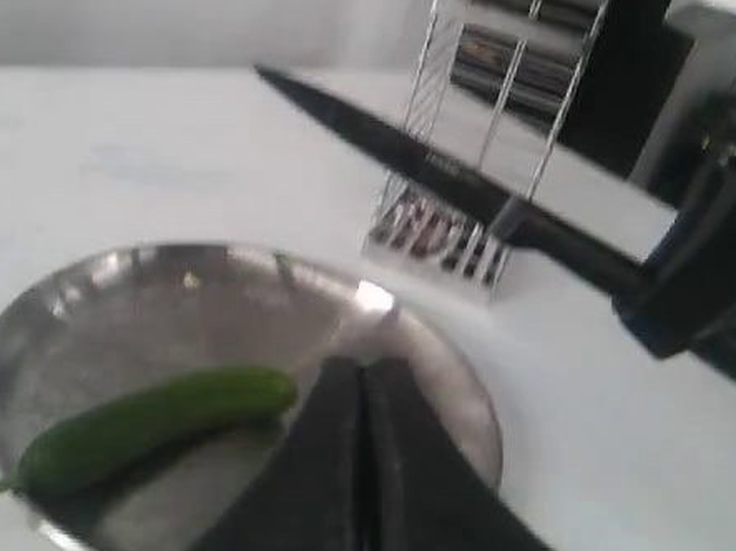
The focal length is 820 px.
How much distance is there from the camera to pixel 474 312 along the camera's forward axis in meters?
0.562

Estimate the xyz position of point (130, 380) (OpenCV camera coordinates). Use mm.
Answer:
(-116, 51, 404)

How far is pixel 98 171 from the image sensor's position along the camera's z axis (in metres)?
0.602

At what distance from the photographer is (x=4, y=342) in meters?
0.391

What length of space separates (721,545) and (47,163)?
0.491 metres

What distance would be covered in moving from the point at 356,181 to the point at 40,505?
44.4 cm

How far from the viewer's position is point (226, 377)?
0.399 meters

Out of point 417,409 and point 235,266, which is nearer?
point 417,409

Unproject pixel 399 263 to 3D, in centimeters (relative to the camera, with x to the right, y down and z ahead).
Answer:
(2.3, -0.9, 58.9)

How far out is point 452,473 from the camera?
0.087 metres

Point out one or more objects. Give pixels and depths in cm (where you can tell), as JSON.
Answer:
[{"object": "holder", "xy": [497, 120]}, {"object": "chilli", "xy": [148, 424], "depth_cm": 36.7}]

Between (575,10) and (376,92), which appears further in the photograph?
(376,92)

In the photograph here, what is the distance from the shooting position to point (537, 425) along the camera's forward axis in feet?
1.548

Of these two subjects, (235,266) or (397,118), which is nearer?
(235,266)

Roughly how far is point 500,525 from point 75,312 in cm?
39.0

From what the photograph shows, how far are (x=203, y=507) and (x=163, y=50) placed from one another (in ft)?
2.241

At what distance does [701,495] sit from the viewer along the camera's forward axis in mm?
459

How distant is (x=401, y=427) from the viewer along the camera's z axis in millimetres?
96
